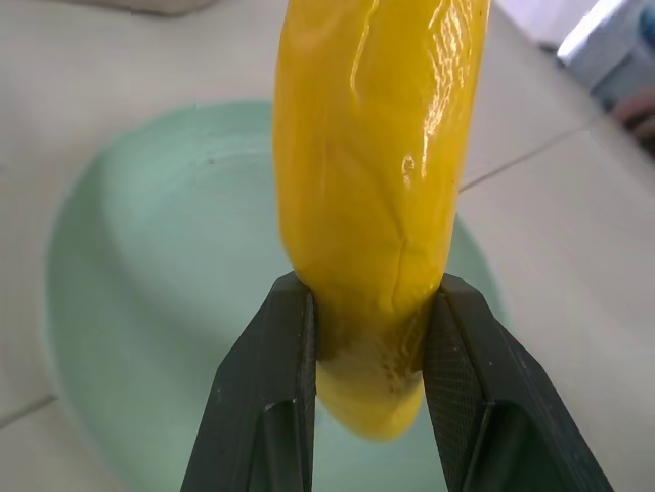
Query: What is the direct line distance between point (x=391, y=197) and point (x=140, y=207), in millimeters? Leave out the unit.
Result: 161
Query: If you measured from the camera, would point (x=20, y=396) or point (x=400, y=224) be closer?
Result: point (x=400, y=224)
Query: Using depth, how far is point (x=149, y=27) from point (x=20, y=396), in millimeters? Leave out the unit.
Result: 243
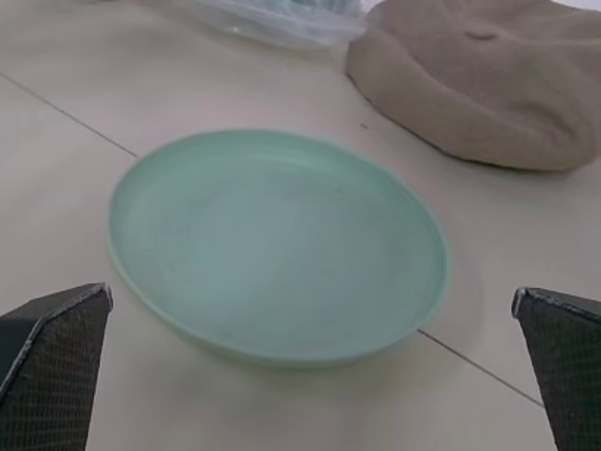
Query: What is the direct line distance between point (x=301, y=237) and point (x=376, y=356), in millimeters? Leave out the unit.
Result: 91
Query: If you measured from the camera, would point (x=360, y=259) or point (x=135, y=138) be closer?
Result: point (x=360, y=259)
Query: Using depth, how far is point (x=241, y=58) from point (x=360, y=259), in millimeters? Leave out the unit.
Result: 265
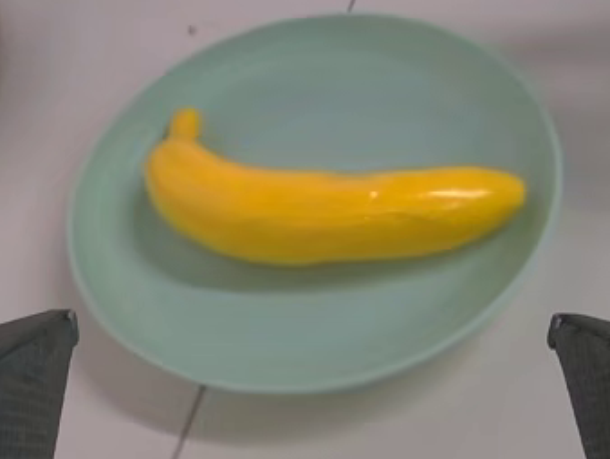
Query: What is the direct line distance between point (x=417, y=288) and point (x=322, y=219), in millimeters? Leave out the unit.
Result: 45
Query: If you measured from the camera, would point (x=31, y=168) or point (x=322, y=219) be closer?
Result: point (x=322, y=219)
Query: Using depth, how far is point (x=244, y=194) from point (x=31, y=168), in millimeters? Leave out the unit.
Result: 154
